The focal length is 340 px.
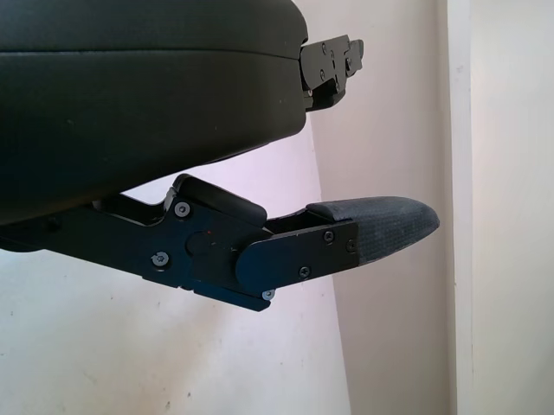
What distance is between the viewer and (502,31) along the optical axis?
0.419 meters

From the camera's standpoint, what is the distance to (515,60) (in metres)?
0.427

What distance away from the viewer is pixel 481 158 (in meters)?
0.475

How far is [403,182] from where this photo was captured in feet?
1.601

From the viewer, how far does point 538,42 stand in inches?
16.44

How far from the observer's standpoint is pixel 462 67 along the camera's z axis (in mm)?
401

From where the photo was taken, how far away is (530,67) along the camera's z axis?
42.8 cm
